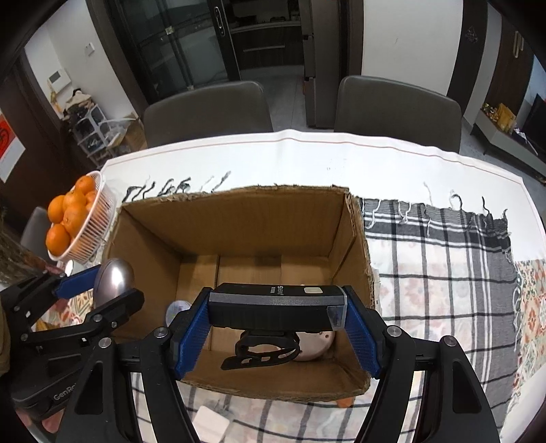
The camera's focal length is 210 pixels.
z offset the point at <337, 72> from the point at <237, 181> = 0.657 m.
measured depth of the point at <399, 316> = 0.233 m.
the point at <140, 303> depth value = 0.130 m.
